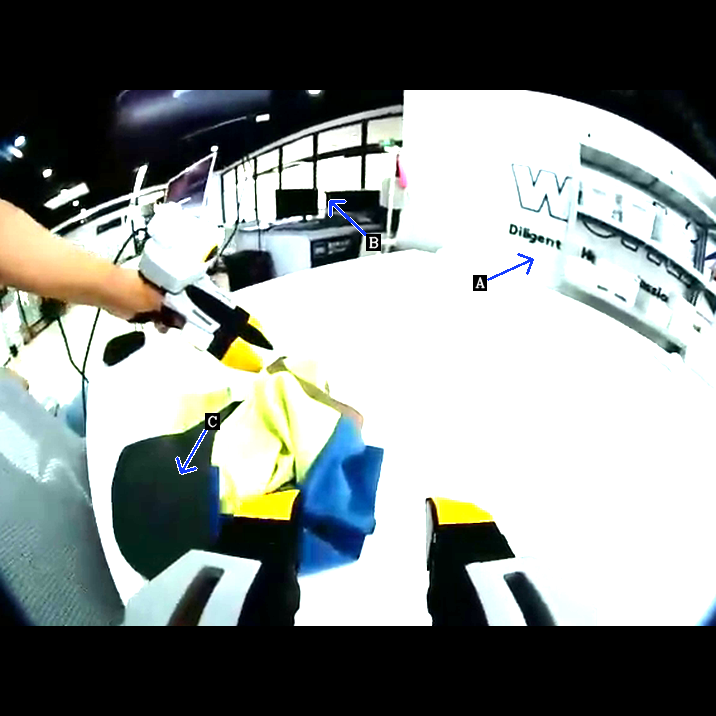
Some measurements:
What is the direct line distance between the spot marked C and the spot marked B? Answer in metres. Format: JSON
{"result_m": 4.17}
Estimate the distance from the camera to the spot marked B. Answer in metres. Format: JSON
{"result_m": 3.50}
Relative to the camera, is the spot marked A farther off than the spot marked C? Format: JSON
{"result": true}
